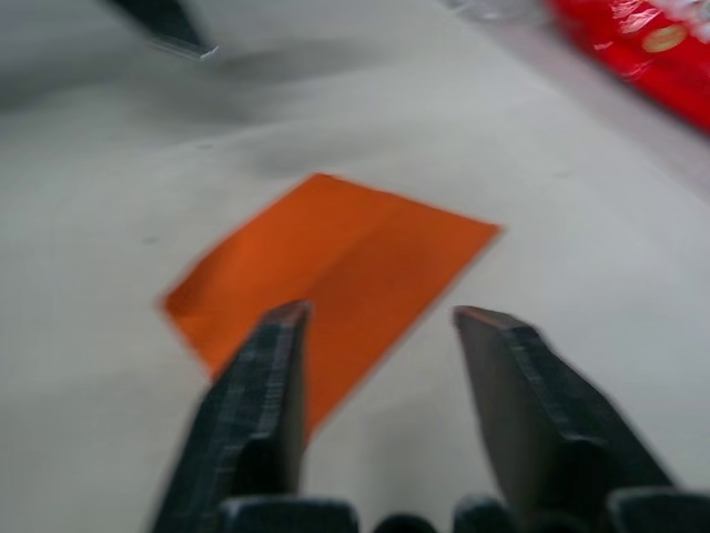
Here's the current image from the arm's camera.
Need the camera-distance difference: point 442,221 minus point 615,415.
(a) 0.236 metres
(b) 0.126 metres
b

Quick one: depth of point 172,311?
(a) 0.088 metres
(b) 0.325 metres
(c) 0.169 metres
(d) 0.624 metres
c

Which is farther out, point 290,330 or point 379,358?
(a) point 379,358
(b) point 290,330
a

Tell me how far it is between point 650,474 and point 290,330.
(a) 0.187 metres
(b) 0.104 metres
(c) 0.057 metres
c

